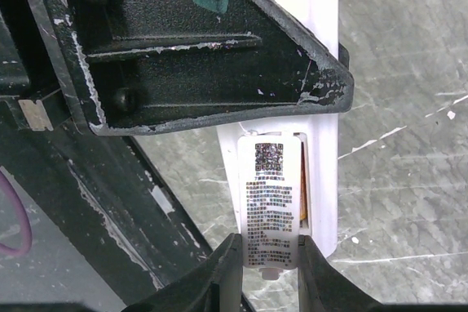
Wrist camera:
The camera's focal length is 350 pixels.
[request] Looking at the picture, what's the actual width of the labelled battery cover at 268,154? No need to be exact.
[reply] ~24 millimeters.
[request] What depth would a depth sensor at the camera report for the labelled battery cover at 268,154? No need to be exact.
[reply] ~132 millimeters.
